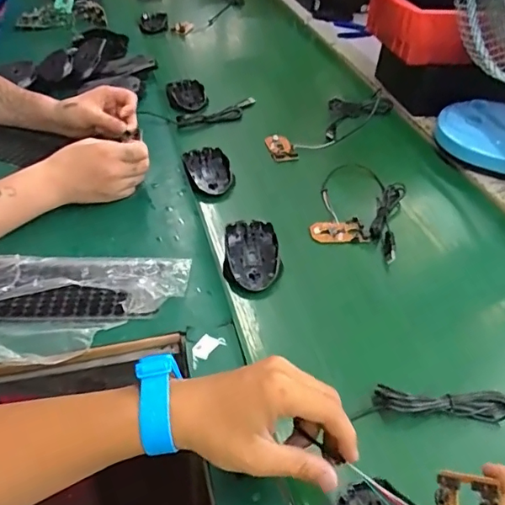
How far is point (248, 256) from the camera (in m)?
0.576
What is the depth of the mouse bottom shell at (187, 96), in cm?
90.2
